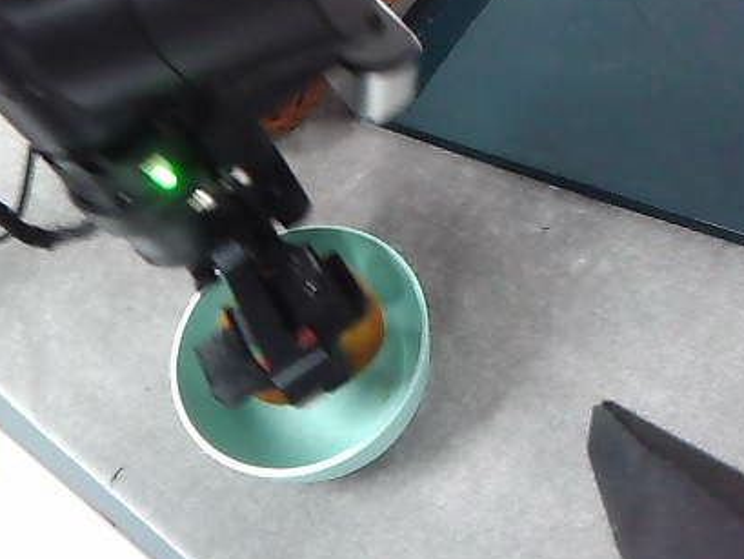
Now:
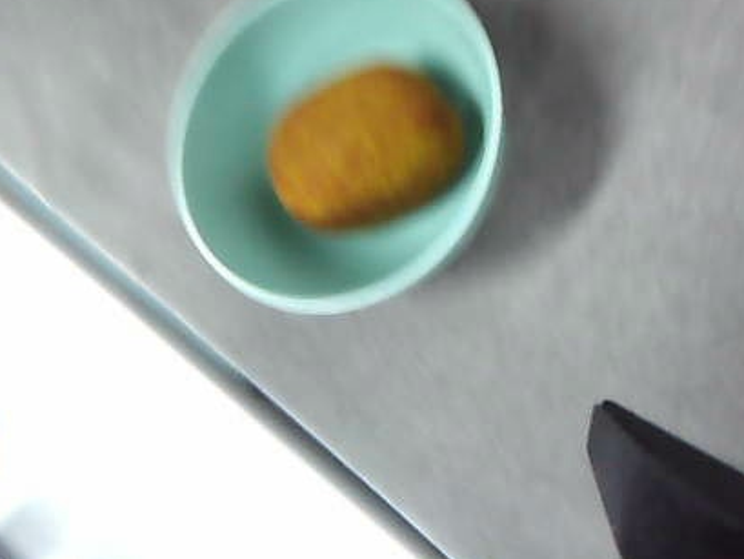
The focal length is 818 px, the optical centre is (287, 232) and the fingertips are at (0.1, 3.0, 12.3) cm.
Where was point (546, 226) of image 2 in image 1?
[461, 434]
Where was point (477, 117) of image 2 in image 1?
[410, 340]
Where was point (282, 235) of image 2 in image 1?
[241, 410]
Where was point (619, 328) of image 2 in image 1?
[520, 516]
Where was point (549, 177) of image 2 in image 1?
[462, 397]
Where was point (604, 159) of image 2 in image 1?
[502, 385]
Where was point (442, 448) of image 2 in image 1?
out of view
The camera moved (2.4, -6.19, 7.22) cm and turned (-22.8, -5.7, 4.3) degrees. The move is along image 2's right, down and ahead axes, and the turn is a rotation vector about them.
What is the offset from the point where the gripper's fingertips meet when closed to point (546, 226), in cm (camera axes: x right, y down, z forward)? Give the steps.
Match in image 1: (461, 434)
Lens distortion: small
Without the rotation = (461, 434) rotated by (22.8, 5.7, -4.3) degrees = (548, 87)
Disparity in y = 87 - 226 = -139 px
Pixels from centre = 87 - 232 = -145 px
Depth = (focal length · move down - pixels from centre · move ahead) / disparity = (818 · (-6.19) - (-145) · 7.22) / (-139) = (-5063.42 - (-1046.9)) / (-139) = -4016.52 / (-139) = 28.9 cm
Right of the camera = (x - centre x) · depth / focal length = (546 - 287) · 28.9 / 818 = 9.2 cm
Down from the camera = (y - centre y) · depth / focal length = (226 - 232) · 28.9 / 818 = -0.2 cm
Offset = (right, down, depth) - fingertips = (9.2, -0.2, 28.9) - (0.1, 3.0, 12.3) = (9.1, -3.2, 16.6) cm
If I closed now, would that point be between the fingertips? no
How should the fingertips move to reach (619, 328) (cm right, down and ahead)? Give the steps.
Match in image 1: (520, 516)
Lens distortion: small
Without the rotation = (520, 516) rotated by (22.8, 5.7, -4.3) degrees = (606, 163)
Disparity in y = 163 - 328 = -165 px
Pixels from centre = 163 - 232 = -69 px
Depth = (focal length · move down - pixels from centre · move ahead) / disparity = (818 · (-6.19) - (-69) · 7.22) / (-165) = (-5063.42 - (-498.18)) / (-165) = -4565.24 / (-165) = 27.7 cm
Right of the camera = (x - centre x) · depth / focal length = (619 - 287) · 27.7 / 818 = 11.2 cm
Down from the camera = (y - centre y) · depth / focal length = (328 - 232) · 27.7 / 818 = 3.3 cm
Offset = (right, down, depth) - fingertips = (11.2, 3.3, 27.7) - (0.1, 3.0, 12.3) = (11.1, 0.3, 15.4) cm
If I closed now, would that point be between the fingertips? no
